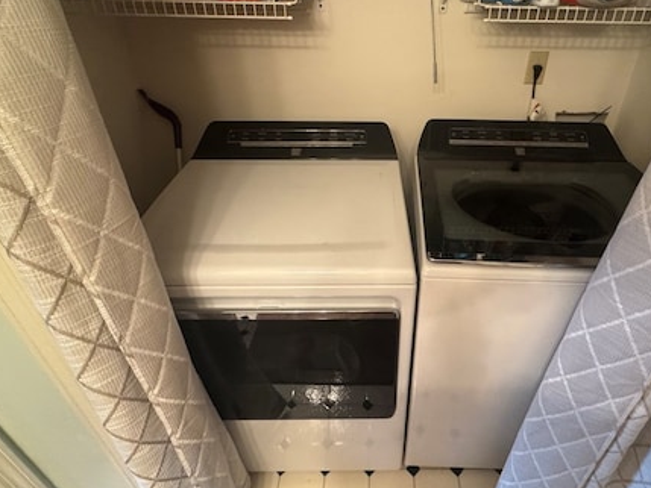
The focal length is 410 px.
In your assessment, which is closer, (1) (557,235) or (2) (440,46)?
(1) (557,235)

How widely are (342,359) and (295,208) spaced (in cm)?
40

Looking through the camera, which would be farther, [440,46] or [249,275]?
[440,46]

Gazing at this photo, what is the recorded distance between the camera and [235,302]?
37.0 inches

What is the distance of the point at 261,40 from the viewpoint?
1.30m

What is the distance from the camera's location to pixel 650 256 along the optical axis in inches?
25.3

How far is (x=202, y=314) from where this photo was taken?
3.14 ft

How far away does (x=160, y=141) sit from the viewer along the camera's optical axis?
1.52m

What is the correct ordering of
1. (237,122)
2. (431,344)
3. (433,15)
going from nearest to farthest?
(431,344) → (433,15) → (237,122)

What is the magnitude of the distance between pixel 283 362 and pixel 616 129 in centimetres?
136

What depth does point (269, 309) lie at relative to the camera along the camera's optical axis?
0.94 m

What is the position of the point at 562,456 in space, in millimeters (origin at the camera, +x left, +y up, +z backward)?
(-558, -497, -943)

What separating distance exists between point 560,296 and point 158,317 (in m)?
0.82

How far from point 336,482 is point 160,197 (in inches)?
43.0

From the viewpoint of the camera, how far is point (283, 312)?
0.94 metres

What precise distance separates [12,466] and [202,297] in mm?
614

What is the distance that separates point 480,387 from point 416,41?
105cm

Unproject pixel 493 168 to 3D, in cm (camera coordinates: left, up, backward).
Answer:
(-49, 22, -112)

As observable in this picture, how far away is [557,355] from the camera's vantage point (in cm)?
88

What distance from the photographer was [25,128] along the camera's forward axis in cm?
56

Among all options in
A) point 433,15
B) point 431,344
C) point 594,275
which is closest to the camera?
point 594,275

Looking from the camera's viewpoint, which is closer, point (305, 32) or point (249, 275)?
point (249, 275)

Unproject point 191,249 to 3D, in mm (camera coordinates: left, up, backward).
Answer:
(285, -7, -956)
